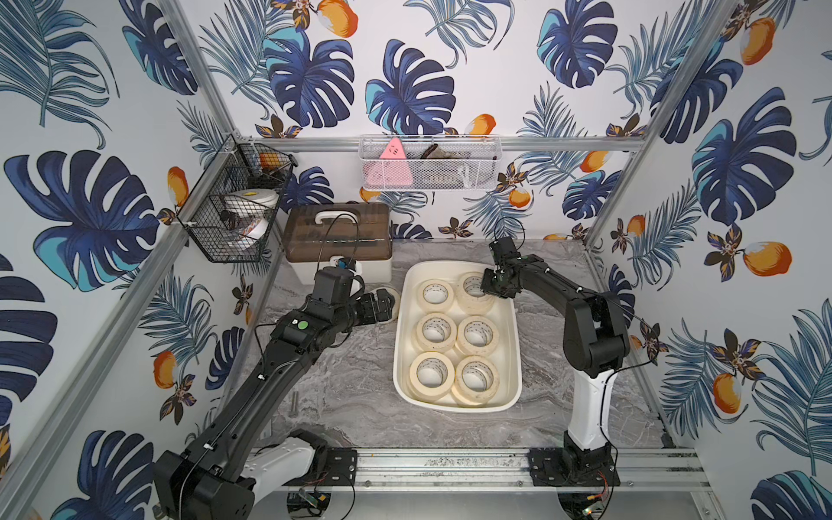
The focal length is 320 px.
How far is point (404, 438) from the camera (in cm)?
80.7
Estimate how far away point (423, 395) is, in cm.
80.8
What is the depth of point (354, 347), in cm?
95.9
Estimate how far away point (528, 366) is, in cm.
92.4
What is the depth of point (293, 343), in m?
0.496
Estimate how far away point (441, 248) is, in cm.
121.8
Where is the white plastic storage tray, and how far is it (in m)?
(455, 350), 0.932 m
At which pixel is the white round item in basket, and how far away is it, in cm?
(248, 203), 80.6 cm
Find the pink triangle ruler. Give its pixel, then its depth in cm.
(392, 169), 88.5 cm
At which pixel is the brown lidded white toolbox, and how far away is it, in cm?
(365, 236), 93.4 cm
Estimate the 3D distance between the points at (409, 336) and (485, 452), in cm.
35.6
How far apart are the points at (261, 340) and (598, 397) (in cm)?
88.6
